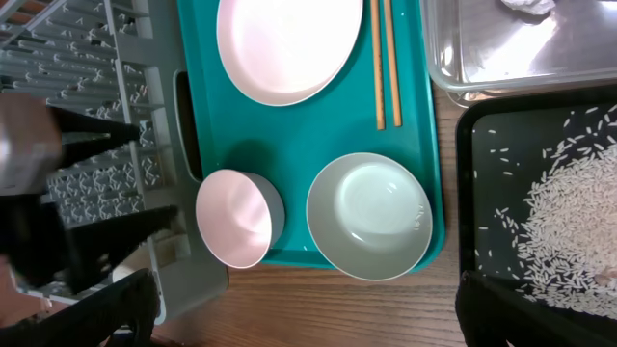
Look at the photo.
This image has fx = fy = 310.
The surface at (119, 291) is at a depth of 7.7 centimeters.
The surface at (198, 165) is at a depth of 43.2 centimeters.
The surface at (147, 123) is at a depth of 38.5 centimeters.
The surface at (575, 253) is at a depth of 24.8 centimeters.
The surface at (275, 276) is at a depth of 41.4 centimeters.
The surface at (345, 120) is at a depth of 33.4 centimeters.
